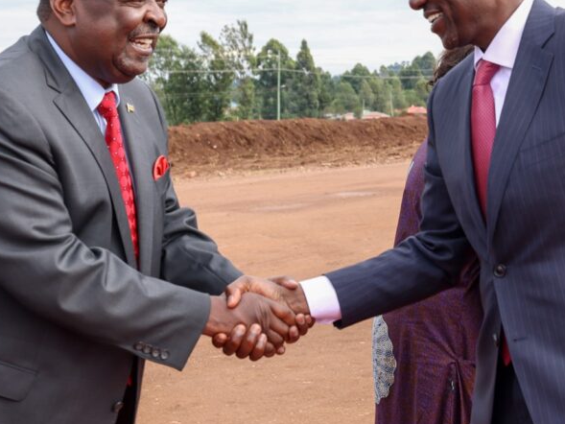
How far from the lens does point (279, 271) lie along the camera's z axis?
11728 millimetres

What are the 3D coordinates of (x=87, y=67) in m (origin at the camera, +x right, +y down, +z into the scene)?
(-0.57, -0.42, 3.33)

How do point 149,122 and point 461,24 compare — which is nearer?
point 461,24

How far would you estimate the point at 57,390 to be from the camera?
10.1 ft

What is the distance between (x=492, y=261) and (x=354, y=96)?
142ft

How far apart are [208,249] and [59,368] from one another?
1.04 m

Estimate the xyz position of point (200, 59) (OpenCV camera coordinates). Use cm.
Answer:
(-290, -534, 3991)

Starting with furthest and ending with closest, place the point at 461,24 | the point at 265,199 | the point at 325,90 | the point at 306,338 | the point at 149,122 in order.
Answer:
the point at 325,90
the point at 265,199
the point at 306,338
the point at 149,122
the point at 461,24

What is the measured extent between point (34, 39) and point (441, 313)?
1.74 metres

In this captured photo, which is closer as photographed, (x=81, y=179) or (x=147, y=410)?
(x=81, y=179)

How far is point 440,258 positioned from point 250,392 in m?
4.02

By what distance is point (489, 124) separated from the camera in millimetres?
2940

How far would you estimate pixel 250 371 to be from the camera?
787 cm

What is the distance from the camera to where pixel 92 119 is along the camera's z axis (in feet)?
10.6

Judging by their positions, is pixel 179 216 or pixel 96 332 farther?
pixel 179 216

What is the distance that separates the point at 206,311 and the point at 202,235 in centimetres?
76

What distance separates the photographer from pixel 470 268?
3.66 meters

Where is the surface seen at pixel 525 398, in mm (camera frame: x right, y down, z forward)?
(597, 459, 2785)

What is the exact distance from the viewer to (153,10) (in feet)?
11.0

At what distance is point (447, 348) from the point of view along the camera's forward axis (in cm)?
405

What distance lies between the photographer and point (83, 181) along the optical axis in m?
3.12

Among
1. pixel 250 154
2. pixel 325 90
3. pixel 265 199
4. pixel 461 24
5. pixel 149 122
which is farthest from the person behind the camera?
pixel 325 90

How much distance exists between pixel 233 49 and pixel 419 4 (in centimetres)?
4442
